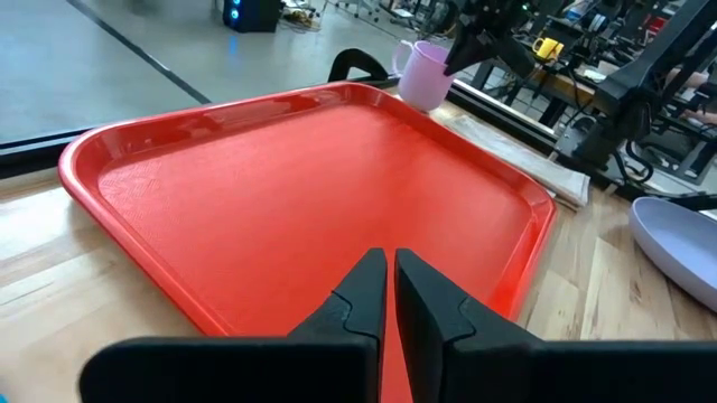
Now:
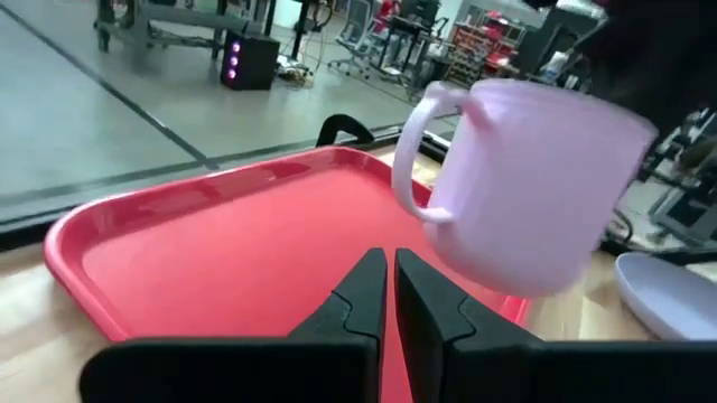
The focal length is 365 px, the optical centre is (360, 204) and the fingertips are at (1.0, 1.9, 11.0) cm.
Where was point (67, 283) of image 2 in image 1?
[86, 204]
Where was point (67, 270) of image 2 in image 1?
[84, 191]
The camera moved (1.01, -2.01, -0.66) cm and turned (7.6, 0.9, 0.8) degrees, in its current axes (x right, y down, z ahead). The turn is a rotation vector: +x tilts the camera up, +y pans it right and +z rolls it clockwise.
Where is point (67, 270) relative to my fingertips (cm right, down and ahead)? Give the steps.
Match in image 1: (84, 191)
Lens distortion: small, but the point shifts too little to triangulate reliably
Depth ≈ 25.1 cm
Right of the camera ≈ -20.5 cm
Down from the camera ≈ 4.6 cm
Offset = (right, down, depth) - fingertips = (-20.5, 4.6, 25.1) - (1.0, 1.9, 11.0) = (-21.5, 2.7, 14.1) cm
Between the fingers? no
